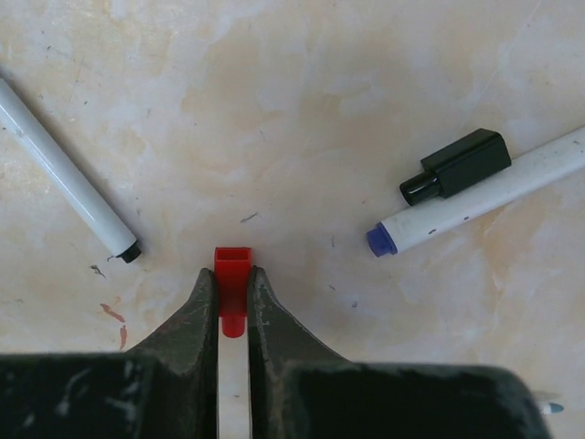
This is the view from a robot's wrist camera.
> If tape were laid horizontally from the left edge of the picture, which would it reach only using more tape, the black cap at pixel <459, 165> or the small red pen cap at pixel <232, 267>? Answer in JSON.
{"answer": "the black cap"}
> Drawing a vertical divider line midway between the blue-tipped pen at pixel <500, 187> and the small red pen cap at pixel <232, 267>, which side of it is the small red pen cap at pixel <232, 267> on, left or right? Answer in JSON.
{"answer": "left"}
> Does a rightward nudge carry the black-tipped pen at pixel <43, 151> toward the centre or away from the centre of the image? Answer in JSON.
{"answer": "toward the centre"}
> With the camera held level facing south, which way from centre lies the black-tipped pen at pixel <43, 151>, west or east? Answer in JSON.
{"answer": "east"}
> To centre the black cap at pixel <459, 165> in a zoomed-in view, which direction should the image itself be dragged, right or left? Answer in JSON.
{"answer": "left"}
> Reading the photo row by row from the bottom, which of the black cap at pixel <459, 165> or the small red pen cap at pixel <232, 267> would you reach first? Answer in JSON.
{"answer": "the small red pen cap"}
